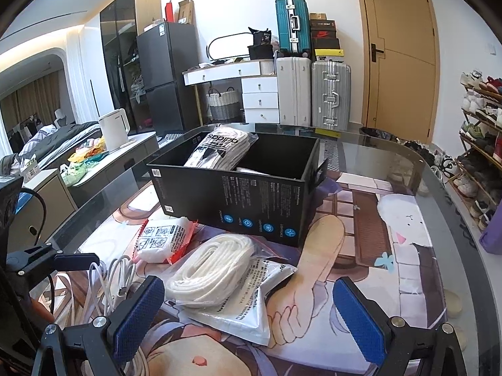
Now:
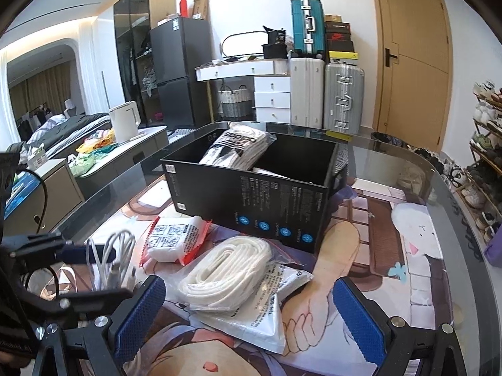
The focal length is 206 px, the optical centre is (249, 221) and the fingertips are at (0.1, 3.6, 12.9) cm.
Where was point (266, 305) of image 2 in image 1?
[251, 299]
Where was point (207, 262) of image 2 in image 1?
[193, 260]
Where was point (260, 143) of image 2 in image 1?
[242, 143]
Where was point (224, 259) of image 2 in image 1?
[209, 256]
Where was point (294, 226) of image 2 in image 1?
[276, 221]
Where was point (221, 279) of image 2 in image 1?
[206, 275]
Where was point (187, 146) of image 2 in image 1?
[172, 150]
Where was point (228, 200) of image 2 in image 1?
[212, 200]
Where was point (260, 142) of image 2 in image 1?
[242, 142]
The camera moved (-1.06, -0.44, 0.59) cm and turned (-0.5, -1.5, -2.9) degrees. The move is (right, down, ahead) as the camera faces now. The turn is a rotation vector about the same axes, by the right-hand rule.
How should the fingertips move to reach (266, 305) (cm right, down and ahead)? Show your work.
In image 1: (251, 299)
Lens distortion: too large to triangulate
Depth: about 14.4 cm
Right of the camera: about 1.3 cm
Down from the camera: about 6.3 cm
From the fingertips = (right, down, depth) - fingertips = (1.3, 6.3, 14.4) - (0.1, 3.6, 12.9) = (1.2, 2.7, 1.5) cm
Between the fingers? no
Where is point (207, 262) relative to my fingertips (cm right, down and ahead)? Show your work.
In image 1: (193, 260)
Lens distortion: too large to triangulate
Depth: about 16.5 cm
Right of the camera = (x - centre x) * depth / focal length = (207 - 249) * 16.5 / 206 = -3.4 cm
Down from the camera = (y - centre y) * depth / focal length = (262 - 221) * 16.5 / 206 = 3.3 cm
From the fingertips = (right, down, depth) - fingertips = (-3.4, 3.3, 16.5) - (0.1, 3.6, 12.9) = (-3.5, -0.3, 3.6) cm
Between the fingers? no
